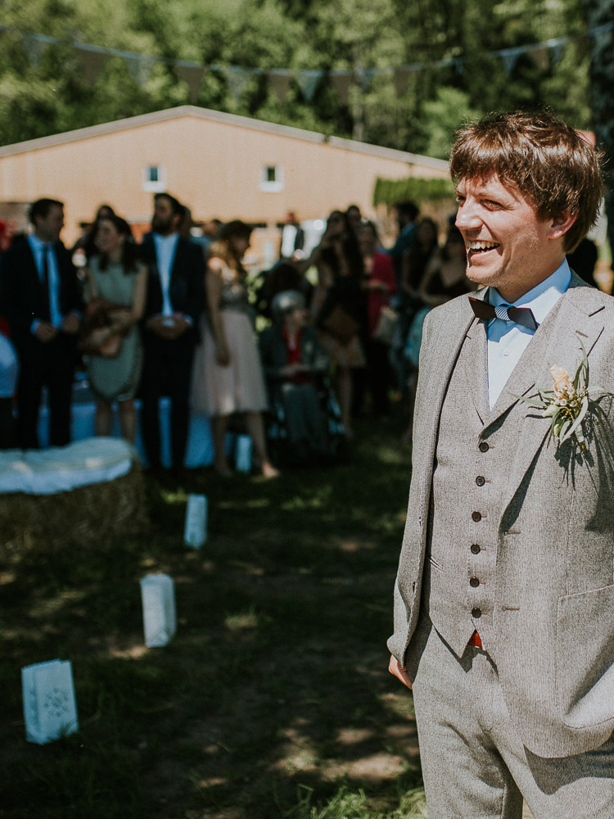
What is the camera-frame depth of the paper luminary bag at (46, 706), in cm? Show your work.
Edges: (45, 662), (53, 740)
True span across the line of sight ≈ 31.9 cm
Span in the image = √((53 − 45)² + (740 − 662)²) = 78 px
Focal length ≈ 950 px
Distance from the camera = focal length × true span / span in the image = 950 × 31.9 / 78 = 388.5 cm
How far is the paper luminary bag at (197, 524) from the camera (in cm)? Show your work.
Edges: (197, 493), (195, 549)
True span across the line of sight ≈ 37.2 cm
Span in the image = √((197 − 195)² + (549 − 493)²) = 56 px
Distance from the camera = focal length × true span / span in the image = 950 × 37.2 / 56 = 631.1 cm
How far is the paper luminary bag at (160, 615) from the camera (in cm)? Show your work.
Edges: (156, 573), (162, 646)
True span across the line of sight ≈ 36.8 cm
Span in the image = √((162 − 156)² + (646 − 573)²) = 73 px
Distance from the camera = focal length × true span / span in the image = 950 × 36.8 / 73 = 478.9 cm
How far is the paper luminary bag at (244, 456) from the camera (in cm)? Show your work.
Edges: (244, 434), (243, 473)
True span across the line of sight ≈ 34.6 cm
Span in the image = √((244 − 243)² + (473 − 434)²) = 39 px
Distance from the camera = focal length × true span / span in the image = 950 × 34.6 / 39 = 842.8 cm
